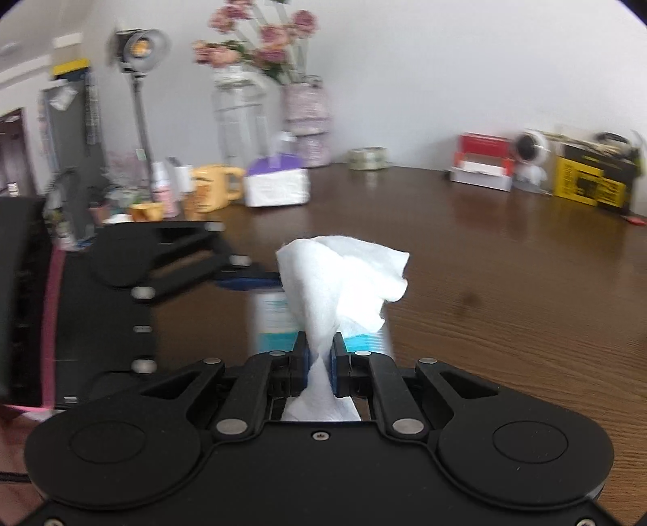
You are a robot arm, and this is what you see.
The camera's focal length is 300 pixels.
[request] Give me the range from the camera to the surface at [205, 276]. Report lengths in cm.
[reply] 16.2cm.
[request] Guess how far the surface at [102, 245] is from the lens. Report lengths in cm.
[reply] 13.4cm.
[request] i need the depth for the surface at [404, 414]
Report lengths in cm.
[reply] 6.0cm.
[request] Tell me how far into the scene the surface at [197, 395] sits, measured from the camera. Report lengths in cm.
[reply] 6.6cm.
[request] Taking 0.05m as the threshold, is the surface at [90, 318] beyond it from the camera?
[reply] Yes.
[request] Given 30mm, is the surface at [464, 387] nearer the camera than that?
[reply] No.
